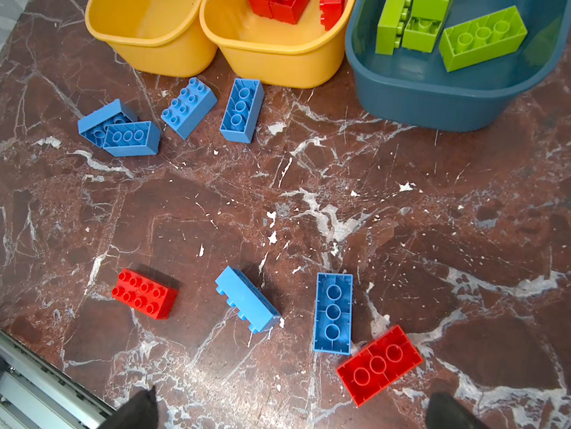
The distance between the lens and the loose red brick at (380, 365) is twenty-three centimetres.
To reach the loose red brick at (380, 365), the hand has to go right.
